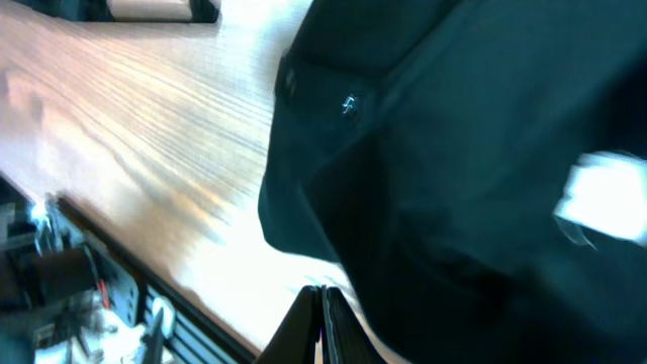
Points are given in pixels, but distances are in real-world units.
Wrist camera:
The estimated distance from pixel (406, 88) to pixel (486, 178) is 73 mm.
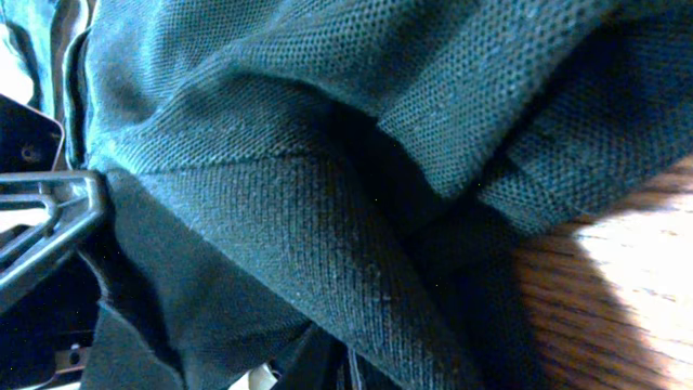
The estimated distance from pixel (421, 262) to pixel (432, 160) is 23 mm.
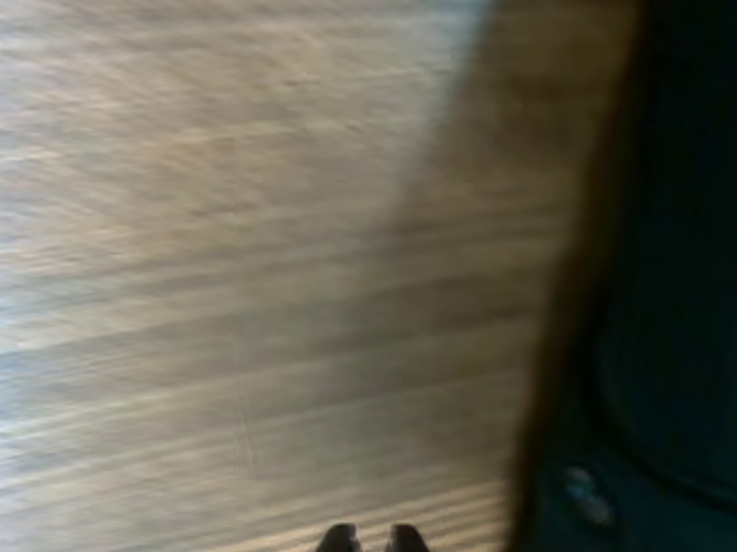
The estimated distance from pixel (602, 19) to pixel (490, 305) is 58 mm.
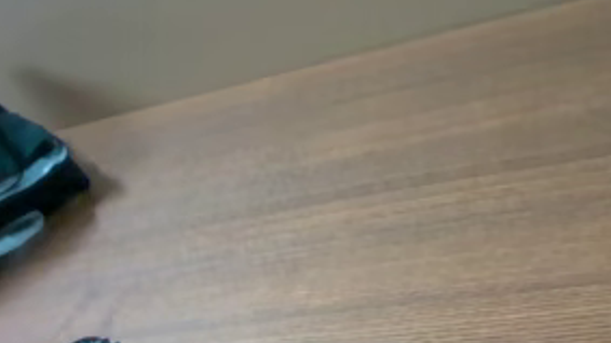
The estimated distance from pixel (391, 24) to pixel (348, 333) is 348 mm.
